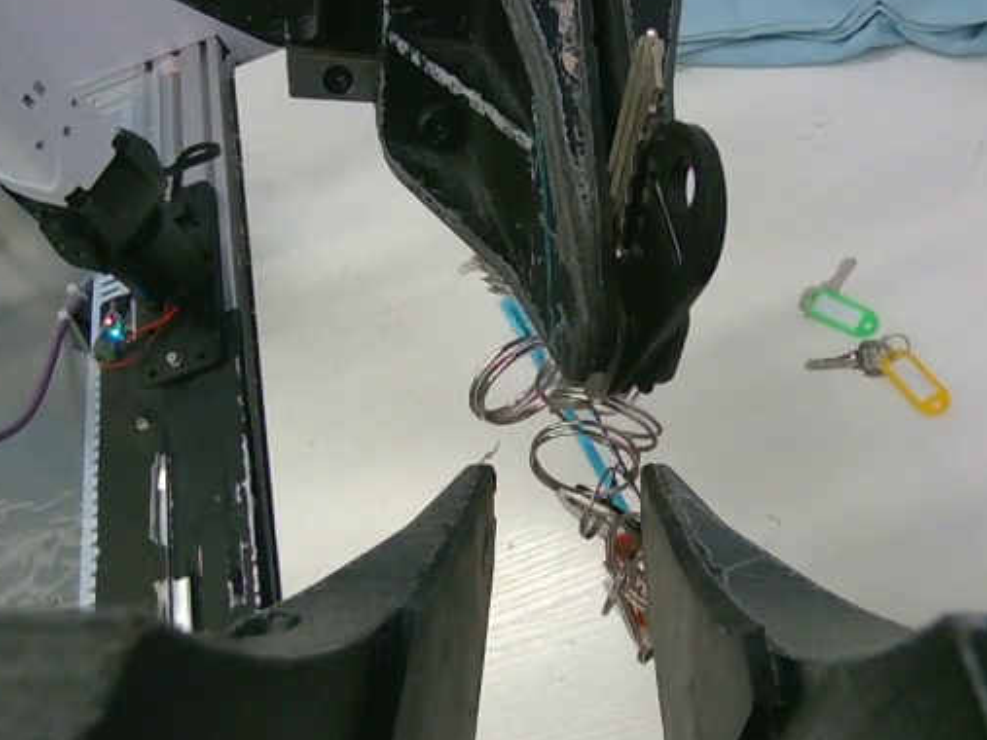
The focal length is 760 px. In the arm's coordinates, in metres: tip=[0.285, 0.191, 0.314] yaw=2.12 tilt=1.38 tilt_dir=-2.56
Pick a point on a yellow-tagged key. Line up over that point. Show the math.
Yellow-tagged key: at (904, 369)
Where the gripper would land: (666, 678)
Gap right in the picture: about 0.158 m
Gap up in the picture: about 0.176 m
Picture right, in the arm's axes = (cos(yaw), sin(yaw)) = (cos(2.12), sin(2.12)) = (-0.522, 0.853)
Picture up, in the arm's axes = (-sin(yaw), cos(yaw)) = (-0.853, -0.522)
Move = gap right * picture right + gap up * picture up = 0.158 * (-0.522, 0.853) + 0.176 * (-0.853, -0.522) = (-0.233, 0.043) m
Goal = tip + move = (0.285, 0.191) + (-0.233, 0.043) = (0.052, 0.234) m
Distance to move = sqrt((-0.233)^2 + 0.043^2) = 0.237 m
Lined up already (within 0.02 m)? 0.237 >= 0.02, so no
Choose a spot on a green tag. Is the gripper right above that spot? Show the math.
Green tag: at (832, 306)
Where the gripper would land: (666, 678)
Gap right in the picture: about 0.123 m
Gap up in the picture: about 0.227 m
Picture right, in the arm's axes = (cos(yaw), sin(yaw)) = (cos(2.12), sin(2.12)) = (-0.522, 0.853)
Picture up, in the arm's axes = (-sin(yaw), cos(yaw)) = (-0.853, -0.522)
Move = gap right * picture right + gap up * picture up = 0.123 * (-0.522, 0.853) + 0.227 * (-0.853, -0.522) = (-0.258, -0.014) m
Goal = tip + move = (0.285, 0.191) + (-0.258, -0.014) = (0.027, 0.177) m
Distance to move = sqrt((-0.258)^2 + (-0.014)^2) = 0.258 m
Lined up (within 0.02 m)? 0.258 >= 0.02, so no
